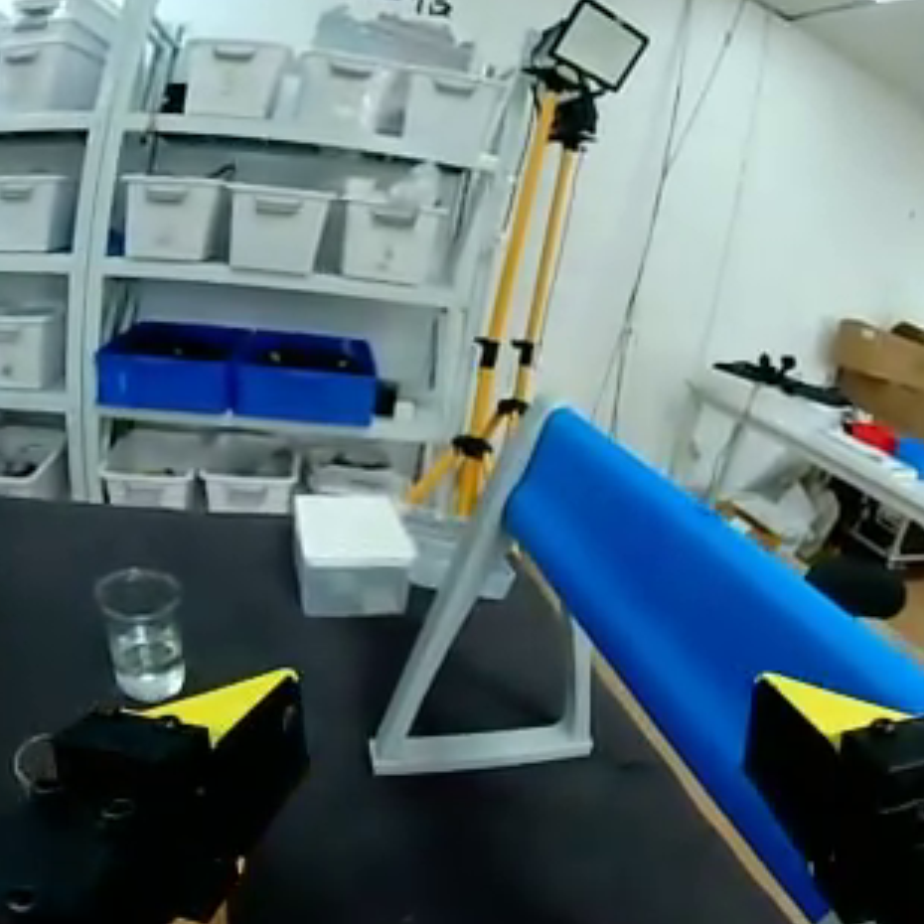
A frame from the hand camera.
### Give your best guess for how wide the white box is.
11.5 centimetres

